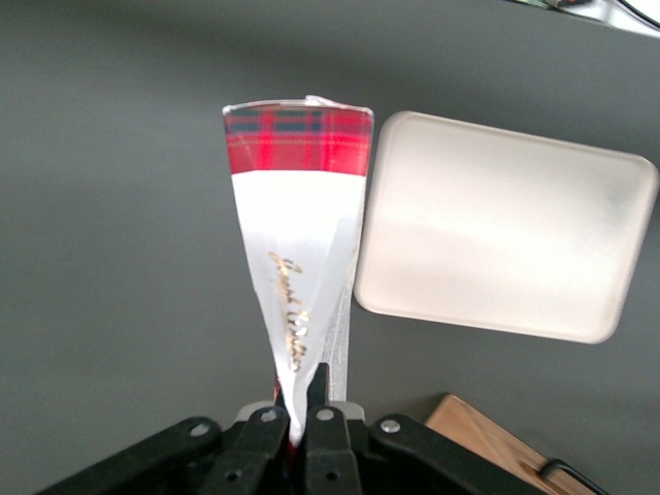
the cream-white tray @ 504,223 distance from viewpoint	53.9 cm
estimated depth of the box @ 300,237	12.4 cm
